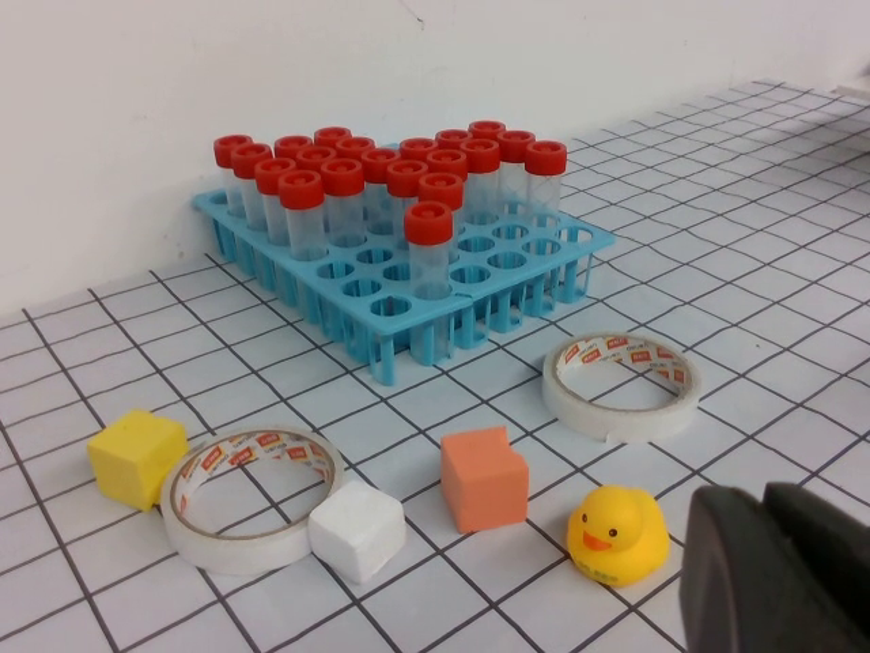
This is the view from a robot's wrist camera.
Would a student be correct in claiming the camera is closer to the red cap at pixel (545, 155) than to the yellow duck?
A) yes
B) no
-> B
With x increasing rightward in the image, would sorting the list [the yellow cube at pixel (133, 452), the yellow duck] by descending x leave it unchanged?
A) yes
B) no
-> B
Which way should I slide the picture under the crop box to centre the white tape roll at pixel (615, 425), right or left?
A) right
B) left
-> B
Would the yellow duck need a longer hook than the red cap at pixel (545, 155) to pull it in to the camera?
A) no
B) yes
-> A
With x counting up from the image's left edge, would assigning the yellow cube at pixel (133, 452)'s x to the yellow duck by mistake give an x that is too small or too large?
A) too small
B) too large
-> A
